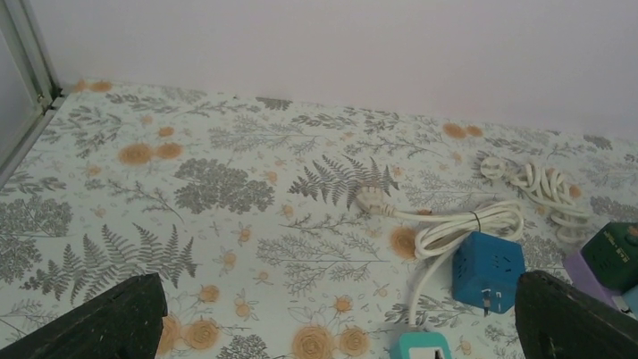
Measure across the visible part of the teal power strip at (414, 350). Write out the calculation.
Actual size ≈ 5.4 cm
Edge pixels: (390, 350), (449, 350)
Size in the image = 449 − 390 = 59 px
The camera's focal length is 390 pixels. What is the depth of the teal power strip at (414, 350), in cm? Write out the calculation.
Distance from the camera = focal length × actual size / size in the image = 390 × 5.4 / 59 = 35.7 cm
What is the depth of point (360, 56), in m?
0.589
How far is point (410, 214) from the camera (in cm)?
47.7
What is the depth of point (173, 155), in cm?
50.9
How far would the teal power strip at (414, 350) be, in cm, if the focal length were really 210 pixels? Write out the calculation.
Distance from the camera = focal length × actual size / size in the image = 210 × 5.4 / 59 = 19.2 cm
